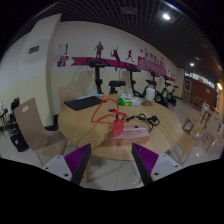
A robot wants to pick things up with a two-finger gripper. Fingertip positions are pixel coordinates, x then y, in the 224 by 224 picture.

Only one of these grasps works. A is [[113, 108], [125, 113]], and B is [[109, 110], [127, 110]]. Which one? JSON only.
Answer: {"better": "B", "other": "finger_hits_object"}

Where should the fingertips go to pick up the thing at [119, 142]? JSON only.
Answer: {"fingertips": [[111, 110], [127, 111]]}

